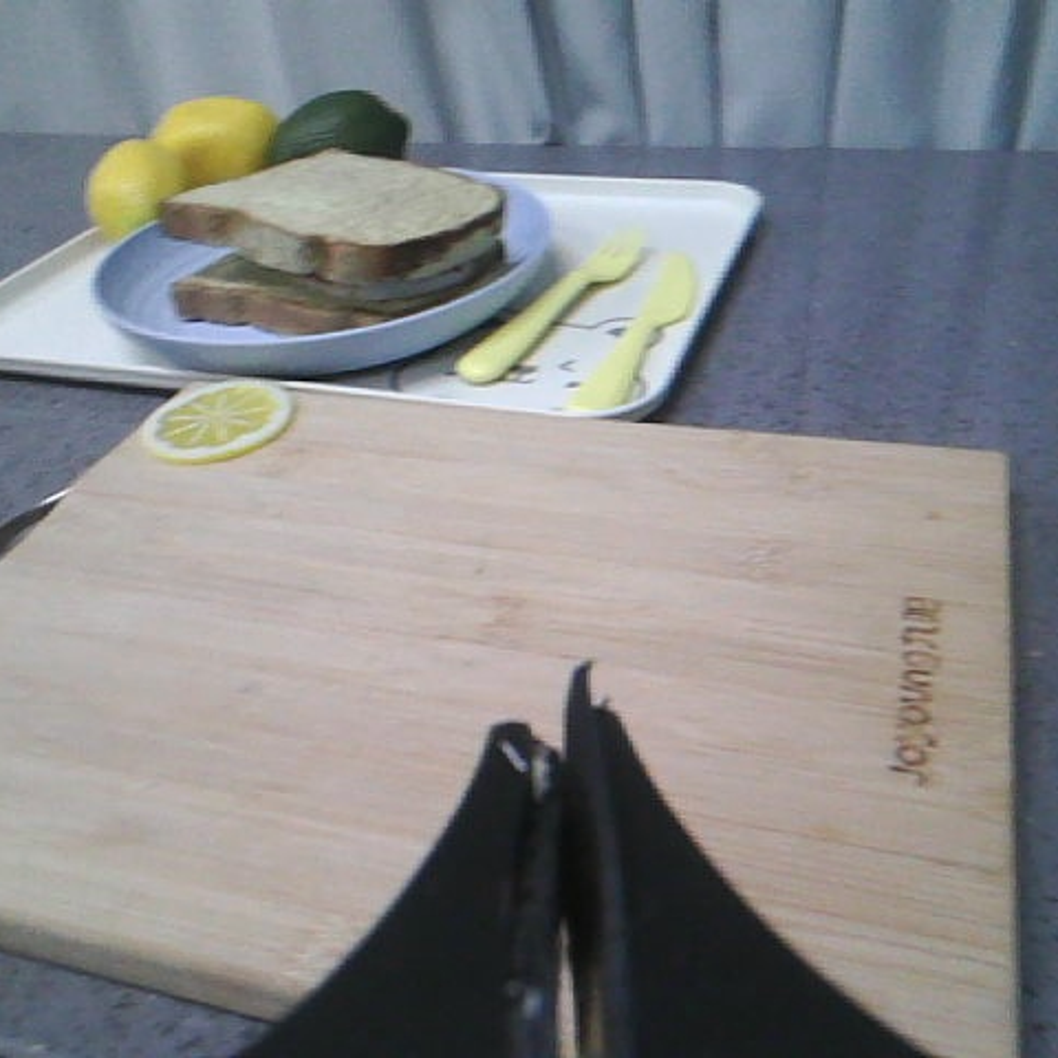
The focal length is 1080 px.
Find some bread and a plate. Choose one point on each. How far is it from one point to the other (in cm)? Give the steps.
Bread: pixel (331, 214), depth ≈ 48.9 cm
Plate: pixel (135, 276), depth ≈ 55.0 cm
Offset across the image ≈ 11.1 cm
Depth offset = 55.0 - 48.9 = 6.1 cm
Total distance = √(offset across the image² + depth offset²) = √(11.1² + 6.1²) = 12.7 cm
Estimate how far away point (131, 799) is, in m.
0.28
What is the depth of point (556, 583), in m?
0.34
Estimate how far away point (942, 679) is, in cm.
29.2
